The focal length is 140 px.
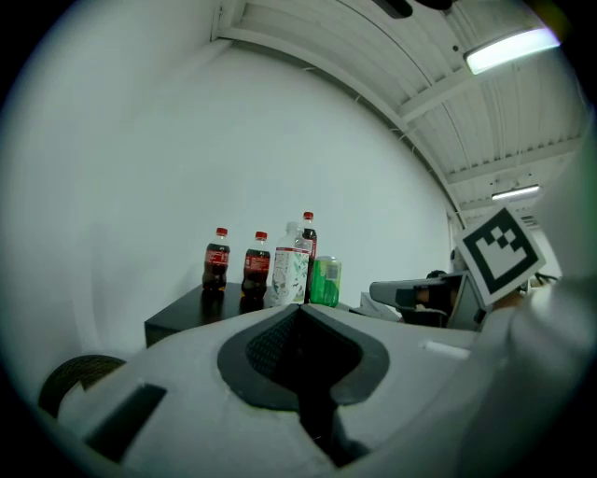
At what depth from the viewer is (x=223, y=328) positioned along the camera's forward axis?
0.219 ft

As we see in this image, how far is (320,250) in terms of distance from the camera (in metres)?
0.68

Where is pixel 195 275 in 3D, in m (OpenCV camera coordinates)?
(-0.385, 0.145, 0.445)

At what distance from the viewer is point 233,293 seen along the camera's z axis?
336 millimetres

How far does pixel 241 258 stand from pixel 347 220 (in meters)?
0.59

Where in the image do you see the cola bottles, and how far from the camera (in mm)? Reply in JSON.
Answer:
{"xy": [215, 260], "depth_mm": 307}

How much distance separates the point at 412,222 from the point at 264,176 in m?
1.43

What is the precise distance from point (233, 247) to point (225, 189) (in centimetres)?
23.9

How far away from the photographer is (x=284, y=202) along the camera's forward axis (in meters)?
0.62

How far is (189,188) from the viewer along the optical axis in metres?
0.46

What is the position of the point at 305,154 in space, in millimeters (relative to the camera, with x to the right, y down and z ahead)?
(35, -452, 705)

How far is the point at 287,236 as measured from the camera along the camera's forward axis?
0.29m

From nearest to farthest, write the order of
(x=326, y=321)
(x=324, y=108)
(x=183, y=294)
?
(x=326, y=321), (x=183, y=294), (x=324, y=108)

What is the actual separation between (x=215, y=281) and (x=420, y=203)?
2029mm

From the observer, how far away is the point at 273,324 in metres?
0.08

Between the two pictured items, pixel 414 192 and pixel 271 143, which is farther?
pixel 414 192

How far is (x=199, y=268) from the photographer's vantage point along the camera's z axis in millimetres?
454

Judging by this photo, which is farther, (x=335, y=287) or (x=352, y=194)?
(x=352, y=194)
